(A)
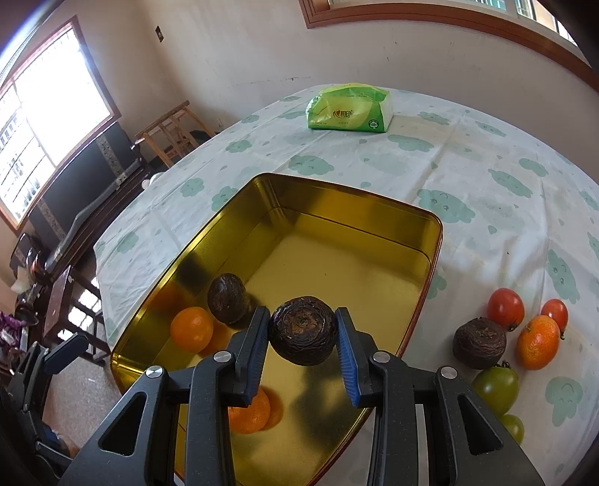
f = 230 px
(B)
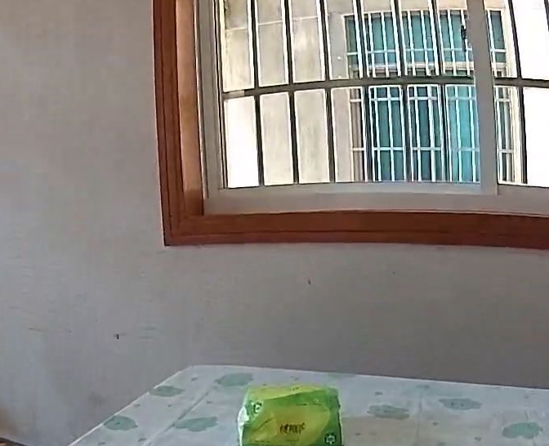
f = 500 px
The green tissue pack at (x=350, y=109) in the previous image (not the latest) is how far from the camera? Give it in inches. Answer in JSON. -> {"estimate_in": 11.9}
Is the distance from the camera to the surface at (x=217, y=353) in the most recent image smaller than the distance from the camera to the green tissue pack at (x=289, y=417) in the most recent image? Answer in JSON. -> {"estimate": false}
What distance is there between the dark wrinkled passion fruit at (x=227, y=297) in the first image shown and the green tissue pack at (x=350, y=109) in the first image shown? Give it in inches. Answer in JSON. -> {"estimate_in": 12.7}
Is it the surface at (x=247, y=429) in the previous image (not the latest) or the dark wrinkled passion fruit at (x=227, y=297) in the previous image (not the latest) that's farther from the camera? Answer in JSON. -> {"estimate": "dark wrinkled passion fruit at (x=227, y=297) in the previous image (not the latest)"}
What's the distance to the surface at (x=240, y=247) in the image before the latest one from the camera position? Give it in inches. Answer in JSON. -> {"estimate_in": 9.1}
